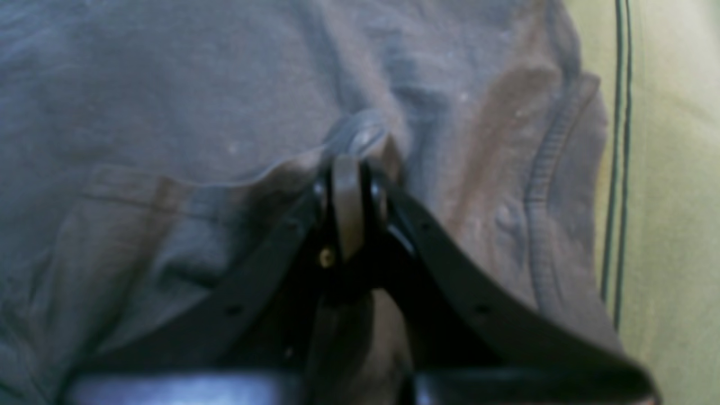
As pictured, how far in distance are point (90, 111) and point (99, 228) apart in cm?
5.8

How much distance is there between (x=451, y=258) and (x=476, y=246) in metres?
0.077

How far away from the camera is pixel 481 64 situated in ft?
0.544

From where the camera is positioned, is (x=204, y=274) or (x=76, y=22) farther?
(x=76, y=22)

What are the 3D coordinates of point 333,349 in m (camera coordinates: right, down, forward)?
(-0.010, 0.054, 0.115)

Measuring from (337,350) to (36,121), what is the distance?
17.3 cm

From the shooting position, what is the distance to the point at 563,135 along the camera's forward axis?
0.525 feet

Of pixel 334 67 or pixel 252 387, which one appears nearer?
pixel 252 387

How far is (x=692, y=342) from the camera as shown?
13.7 cm

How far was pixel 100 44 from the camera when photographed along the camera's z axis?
0.155m

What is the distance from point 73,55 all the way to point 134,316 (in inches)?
5.24

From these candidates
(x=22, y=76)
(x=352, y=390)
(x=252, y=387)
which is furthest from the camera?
(x=22, y=76)

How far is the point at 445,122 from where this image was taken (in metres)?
0.151

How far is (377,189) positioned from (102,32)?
0.171 metres

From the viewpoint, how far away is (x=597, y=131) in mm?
162

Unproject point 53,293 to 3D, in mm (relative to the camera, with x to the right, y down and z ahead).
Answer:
(-126, 37, 124)

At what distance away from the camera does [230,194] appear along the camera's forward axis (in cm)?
13.2

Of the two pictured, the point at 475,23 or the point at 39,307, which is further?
the point at 475,23

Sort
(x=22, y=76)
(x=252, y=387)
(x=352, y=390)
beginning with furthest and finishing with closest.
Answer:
1. (x=22, y=76)
2. (x=352, y=390)
3. (x=252, y=387)

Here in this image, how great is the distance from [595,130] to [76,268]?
0.834ft

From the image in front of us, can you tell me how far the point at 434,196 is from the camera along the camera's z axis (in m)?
0.140

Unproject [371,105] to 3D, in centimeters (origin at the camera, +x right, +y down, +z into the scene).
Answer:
(0.5, -5.0, 15.8)

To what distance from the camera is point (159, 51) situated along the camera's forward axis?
0.157 metres
